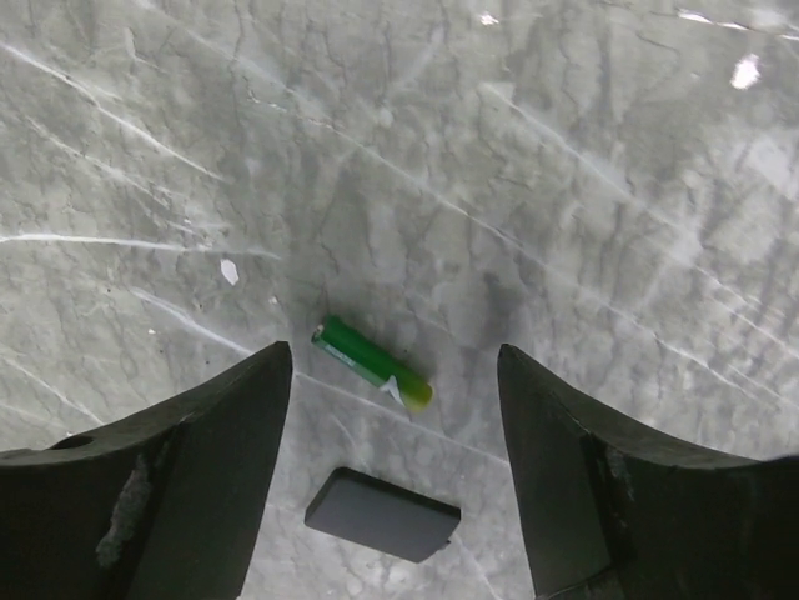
Operator: Estimate the camera's range to the green-and-yellow battery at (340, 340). A rough figure will do. Tell me briefly.
Robot: I'd say 0.15 metres.
Operator: Which way should the end effector shift to line up with the green-and-yellow battery, left or right? Tell me briefly.
Robot: Left.
